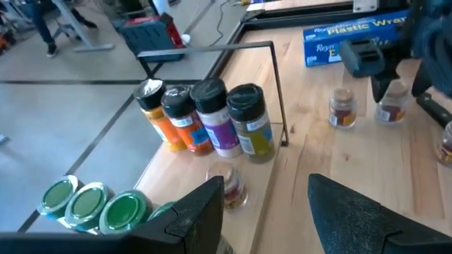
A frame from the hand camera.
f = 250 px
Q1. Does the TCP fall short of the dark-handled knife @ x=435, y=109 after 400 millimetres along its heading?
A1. no

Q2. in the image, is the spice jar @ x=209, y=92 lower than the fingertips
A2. no

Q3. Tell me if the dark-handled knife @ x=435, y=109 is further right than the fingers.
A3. yes

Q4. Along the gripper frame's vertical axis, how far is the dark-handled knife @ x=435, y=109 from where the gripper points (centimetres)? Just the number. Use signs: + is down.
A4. 2.7

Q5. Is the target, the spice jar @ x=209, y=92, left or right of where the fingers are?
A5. left

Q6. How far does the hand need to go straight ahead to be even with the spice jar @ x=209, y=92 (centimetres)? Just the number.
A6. 20.1

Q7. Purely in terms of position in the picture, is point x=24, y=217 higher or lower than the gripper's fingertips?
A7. lower

